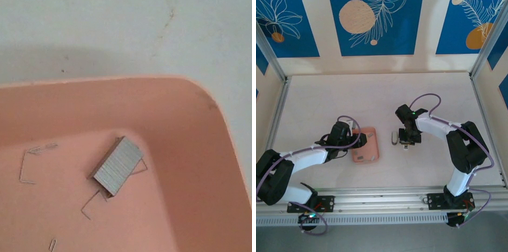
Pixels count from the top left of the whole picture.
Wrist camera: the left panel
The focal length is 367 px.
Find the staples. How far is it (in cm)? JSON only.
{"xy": [117, 165], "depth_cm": 15.6}
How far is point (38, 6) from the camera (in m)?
0.16
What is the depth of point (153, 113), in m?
0.15
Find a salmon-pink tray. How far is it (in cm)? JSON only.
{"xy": [243, 233], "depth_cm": 14.6}
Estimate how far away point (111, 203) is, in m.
0.16
